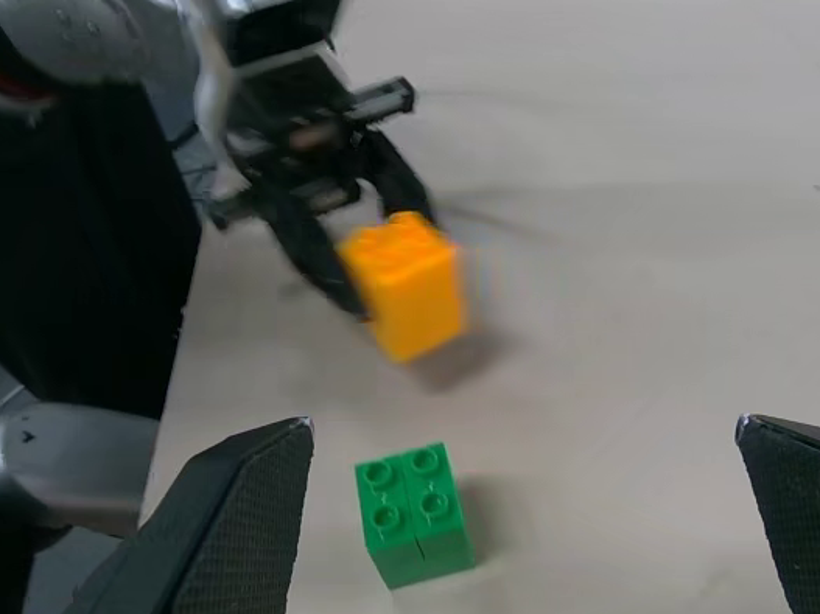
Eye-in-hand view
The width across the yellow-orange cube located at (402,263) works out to 4cm.
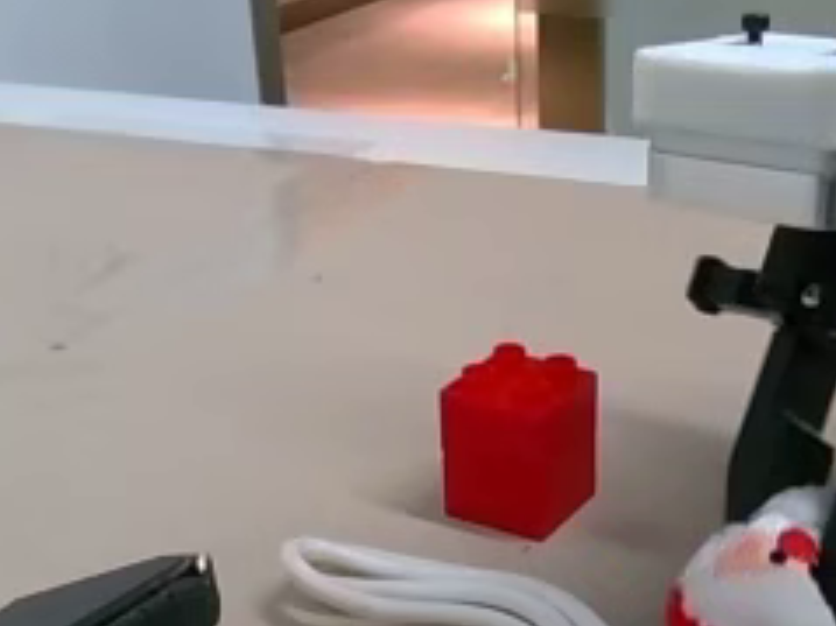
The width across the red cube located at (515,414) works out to 4cm.
